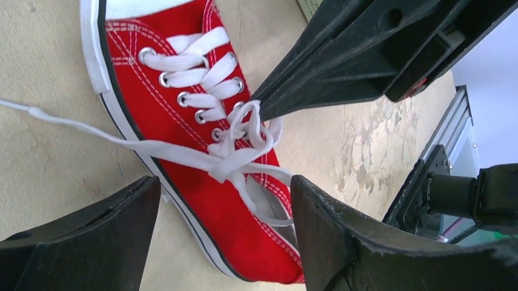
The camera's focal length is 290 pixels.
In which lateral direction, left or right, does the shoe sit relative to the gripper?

The shoe is positioned to the gripper's left.

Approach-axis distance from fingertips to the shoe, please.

In the pointing direction, the distance still to close between the jaws and the shoe is 5.2 centimeters.

